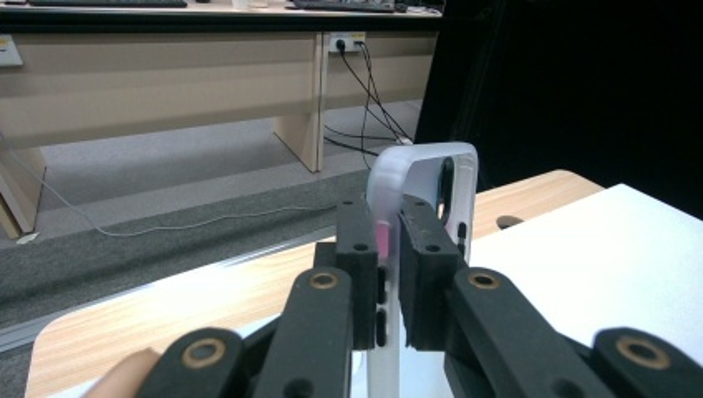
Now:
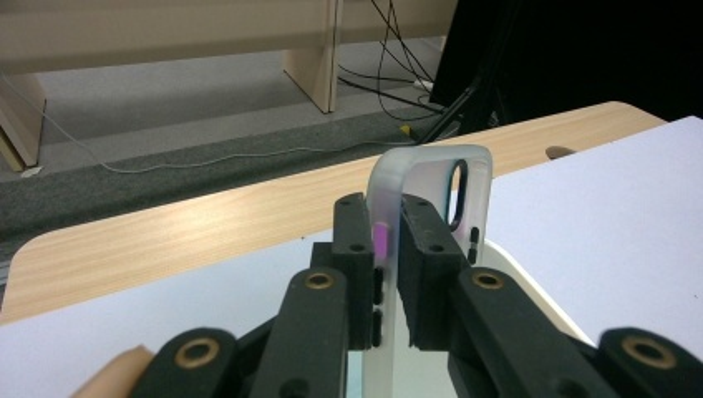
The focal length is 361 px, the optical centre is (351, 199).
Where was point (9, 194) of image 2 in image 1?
[3, 262]
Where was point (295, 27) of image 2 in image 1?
[284, 97]
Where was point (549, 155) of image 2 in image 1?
[499, 224]
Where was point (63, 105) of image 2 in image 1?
[62, 171]
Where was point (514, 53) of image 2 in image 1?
[483, 116]
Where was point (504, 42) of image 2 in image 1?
[473, 107]
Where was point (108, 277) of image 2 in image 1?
[117, 354]
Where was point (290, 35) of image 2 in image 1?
[279, 104]
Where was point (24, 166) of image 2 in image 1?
[20, 233]
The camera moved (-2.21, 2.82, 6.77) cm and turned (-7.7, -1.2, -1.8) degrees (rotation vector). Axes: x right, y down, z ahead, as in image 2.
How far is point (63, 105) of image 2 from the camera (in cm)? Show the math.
Match in image 1: (62, 171)
Lens distortion: small
With the camera's turn undone = (62, 171) rotated by (7.7, 1.2, 1.8) degrees = (70, 113)
Disparity in y = 113 − 105 = 8 px, too small to triangulate
Depth ≈ 162.2 cm
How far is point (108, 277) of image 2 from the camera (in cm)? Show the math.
Match in image 1: (117, 354)
Lens distortion: small
With the camera's turn undone = (117, 354) rotated by (7.7, 1.2, 1.8) degrees = (134, 291)
Disparity in x = 134 − 108 = 26 px
Pixels from centre = 134 − 351 = -217 px
Depth = (focal length × move right − pixels from centre × move ahead) / disparity = (361 × (-2.21) − (-217) × 6.77) / 26 = (-797.81 − (-1469.09)) / 26 = 671.28 / 26 = 25.8 cm
